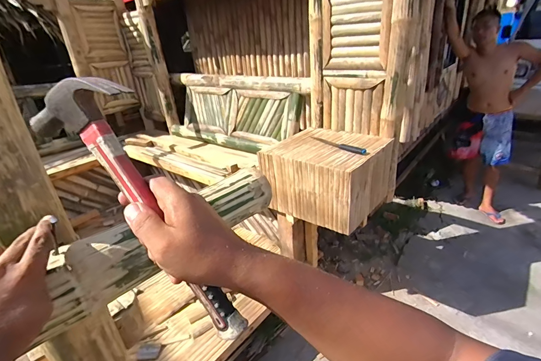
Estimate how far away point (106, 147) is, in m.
0.26
